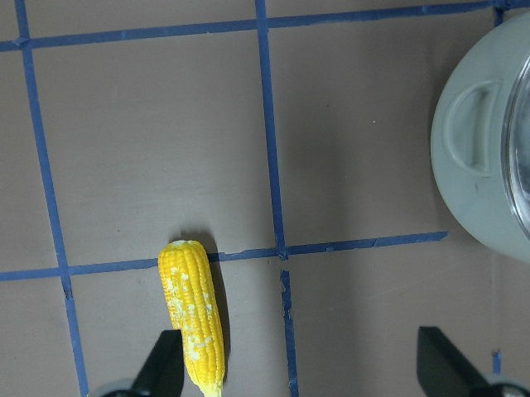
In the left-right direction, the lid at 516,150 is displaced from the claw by 169 mm to the right.
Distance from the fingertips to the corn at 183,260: 231 mm.
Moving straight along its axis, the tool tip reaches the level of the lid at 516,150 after 132 mm.
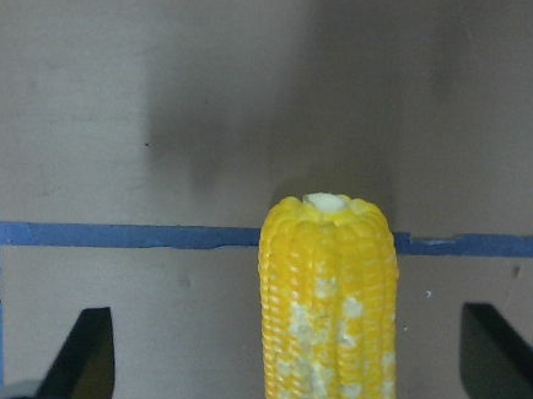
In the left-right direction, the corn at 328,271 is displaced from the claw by 18 mm to the right.
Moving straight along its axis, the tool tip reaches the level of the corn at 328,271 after 30 mm.
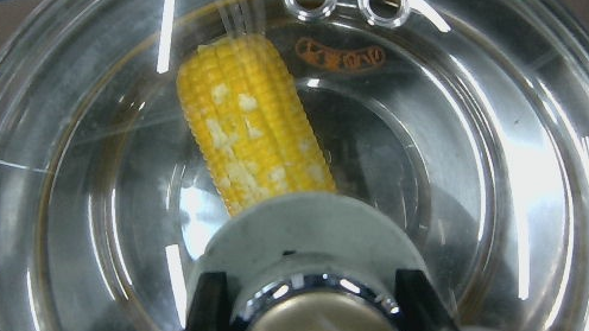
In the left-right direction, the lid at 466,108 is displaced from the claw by 74 mm to the right.
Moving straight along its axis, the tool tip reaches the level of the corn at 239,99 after 71 mm.
